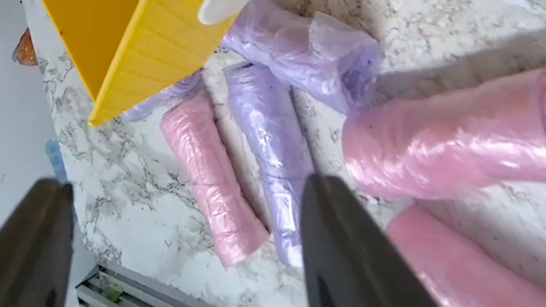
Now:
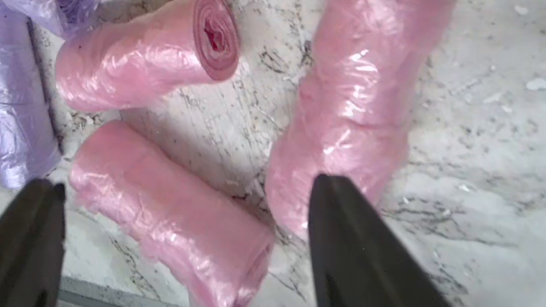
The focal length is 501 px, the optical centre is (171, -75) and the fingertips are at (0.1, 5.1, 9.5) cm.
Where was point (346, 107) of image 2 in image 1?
out of view
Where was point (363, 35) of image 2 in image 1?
out of view
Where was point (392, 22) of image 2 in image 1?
out of view
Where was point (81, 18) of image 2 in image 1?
[361, 92]
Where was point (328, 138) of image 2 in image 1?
out of view
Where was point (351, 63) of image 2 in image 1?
out of view
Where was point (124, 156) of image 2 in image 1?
[440, 254]
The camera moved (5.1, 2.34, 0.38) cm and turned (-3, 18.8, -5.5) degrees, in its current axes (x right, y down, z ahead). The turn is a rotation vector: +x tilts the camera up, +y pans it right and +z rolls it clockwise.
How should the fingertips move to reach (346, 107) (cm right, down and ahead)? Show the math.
Same point in image 1: out of view, so can't triangulate
Depth by eye ~ 17.2 cm
Right of the camera ~ 6.0 cm
Down from the camera ~ 5.8 cm
From the fingertips = (right, down, depth) - fingertips = (6.0, 5.8, 17.2) - (0.1, 5.1, 9.5) = (5.9, 0.7, 7.7) cm
If I closed now, would that point be between the fingertips? no
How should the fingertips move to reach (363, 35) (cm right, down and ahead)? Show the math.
Same point in image 1: out of view, so can't triangulate
Depth by eye ~ 16.3 cm
Right of the camera ~ 6.2 cm
Down from the camera ~ 3.3 cm
From the fingertips = (right, down, depth) - fingertips = (6.2, 3.3, 16.3) - (0.1, 5.1, 9.5) = (6.1, -1.8, 6.8) cm
If I closed now, would that point be between the fingertips? no
